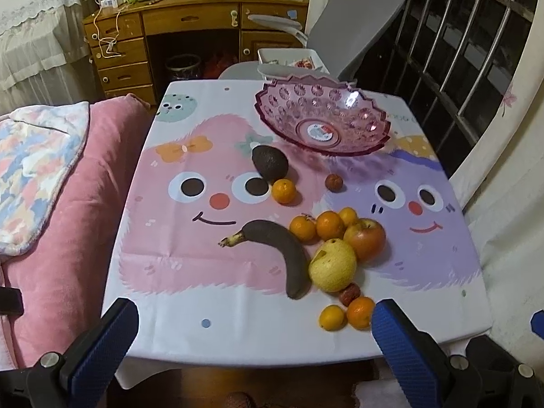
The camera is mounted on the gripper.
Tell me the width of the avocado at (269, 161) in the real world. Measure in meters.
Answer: 0.054 meters
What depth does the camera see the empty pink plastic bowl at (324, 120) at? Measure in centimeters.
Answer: 58.2 centimeters
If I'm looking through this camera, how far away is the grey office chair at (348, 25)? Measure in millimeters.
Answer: 718 millimeters
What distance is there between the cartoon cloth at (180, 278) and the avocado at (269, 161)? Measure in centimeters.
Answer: 23.2 centimeters
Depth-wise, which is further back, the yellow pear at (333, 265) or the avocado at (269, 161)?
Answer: the avocado
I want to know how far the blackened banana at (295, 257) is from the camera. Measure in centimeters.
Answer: 38.5 centimeters
